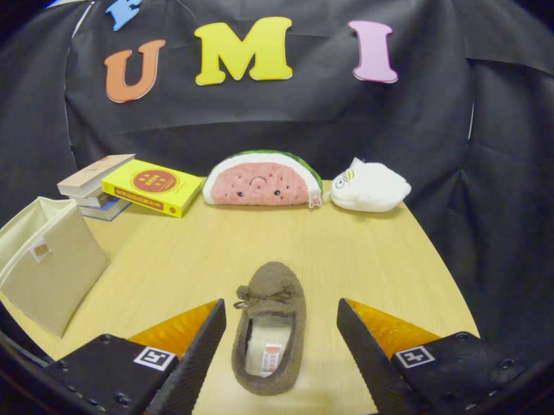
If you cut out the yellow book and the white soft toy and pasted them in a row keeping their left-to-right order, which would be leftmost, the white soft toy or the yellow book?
The yellow book

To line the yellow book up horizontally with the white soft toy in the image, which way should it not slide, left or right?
Left

